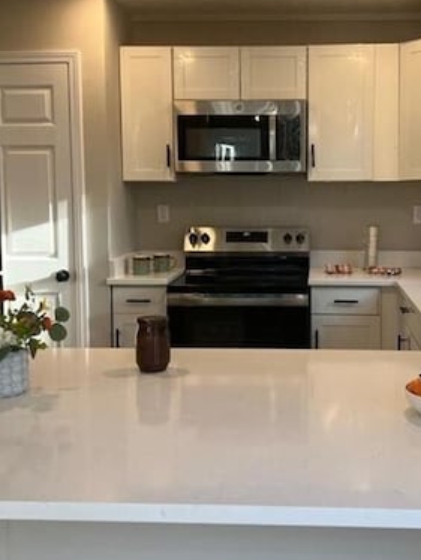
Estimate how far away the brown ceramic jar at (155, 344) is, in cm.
164.3
